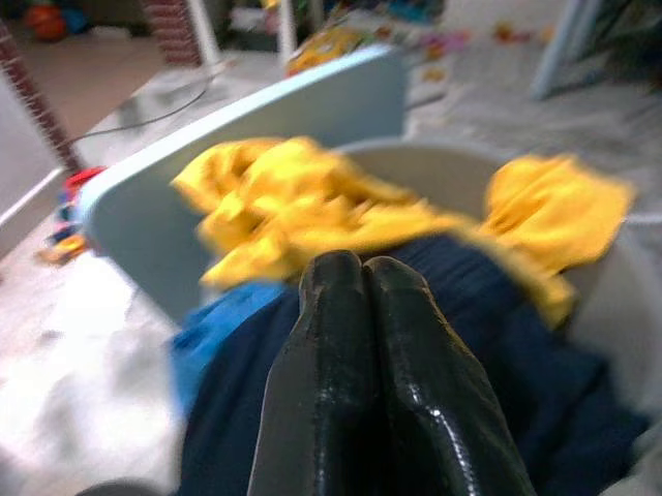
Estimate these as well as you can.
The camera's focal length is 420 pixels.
closer to camera: point (x=188, y=427) or the yellow cloth at (x=309, y=212)? Answer: point (x=188, y=427)
Along the viewing direction, how far away is point (x=14, y=297) in cm? Number only. Answer: 104.1
Pick the farther one: point (x=171, y=153) or point (x=215, y=318). Answer: point (x=171, y=153)
Next: point (x=302, y=252) or point (x=514, y=342), which is closer to the camera? Answer: point (x=514, y=342)
